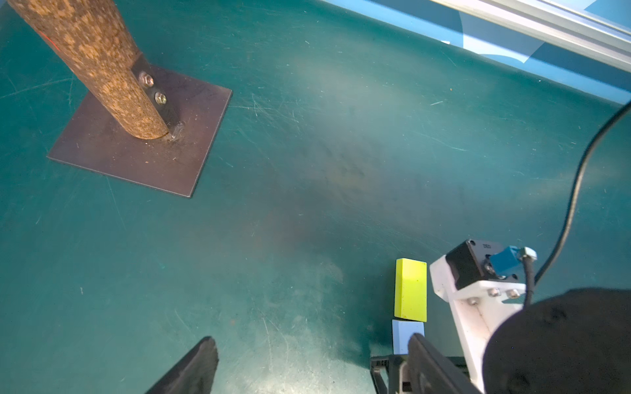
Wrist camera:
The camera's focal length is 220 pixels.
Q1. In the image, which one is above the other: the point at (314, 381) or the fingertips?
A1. The fingertips

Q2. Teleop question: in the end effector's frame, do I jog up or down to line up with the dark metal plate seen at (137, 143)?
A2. Up

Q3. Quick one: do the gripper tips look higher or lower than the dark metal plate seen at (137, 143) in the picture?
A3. Lower

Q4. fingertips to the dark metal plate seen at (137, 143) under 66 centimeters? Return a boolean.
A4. True

